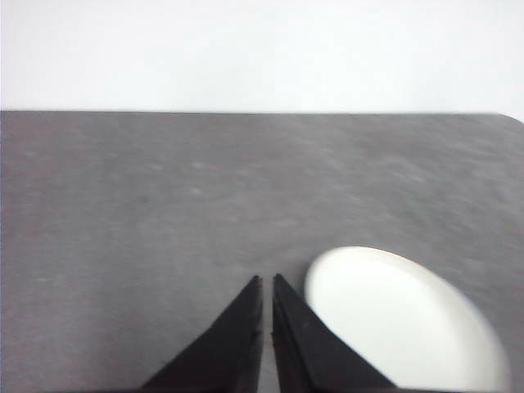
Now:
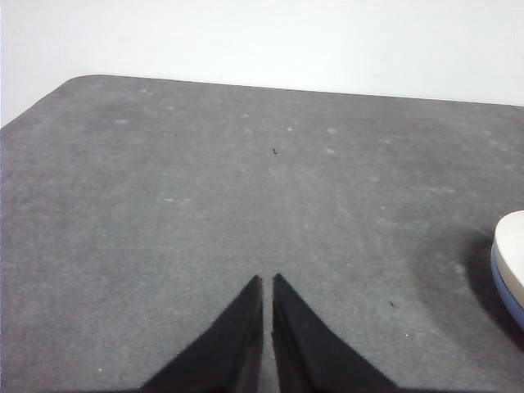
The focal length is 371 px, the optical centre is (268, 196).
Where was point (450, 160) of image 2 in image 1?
[296, 187]
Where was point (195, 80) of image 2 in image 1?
[52, 110]
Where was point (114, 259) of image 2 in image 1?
out of view
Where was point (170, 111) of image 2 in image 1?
[28, 160]
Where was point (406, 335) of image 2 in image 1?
hidden
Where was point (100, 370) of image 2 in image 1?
out of view
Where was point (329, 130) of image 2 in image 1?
[195, 165]
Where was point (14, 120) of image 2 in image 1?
out of view
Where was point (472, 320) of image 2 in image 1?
hidden
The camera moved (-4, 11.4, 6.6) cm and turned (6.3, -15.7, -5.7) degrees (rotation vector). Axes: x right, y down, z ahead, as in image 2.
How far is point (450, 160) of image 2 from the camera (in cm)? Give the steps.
Match in image 1: (296, 187)
Lens distortion: small
Corrected for the turn = (296, 187) rotated by (-6.3, 15.7, 5.7) degrees = (402, 237)
Parallax in y = 237 - 160 = 77 px
Pixels from centre = 237 - 196 = 41 px
Depth = (focal length · move down - pixels from centre · move ahead) / parallax = (371 · 11.4 - 41 · 6.6) / 77 = (4229.4 - 270.6) / 77 = 3958.8 / 77 = 51.4 cm
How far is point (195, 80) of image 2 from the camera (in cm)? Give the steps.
Match in image 1: (52, 110)
Lens distortion: small
Corrected for the turn = (52, 110) rotated by (-6.3, 15.7, 5.7) degrees = (181, 145)
Parallax in y = 145 - 80 = 65 px
Pixels from centre = 145 - 196 = -51 px
Depth = (focal length · move down - pixels from centre · move ahead) / parallax = (371 · 11.4 - (-51) · 6.6) / 65 = (4229.4 - (-336.6)) / 65 = 4566 / 65 = 70.2 cm
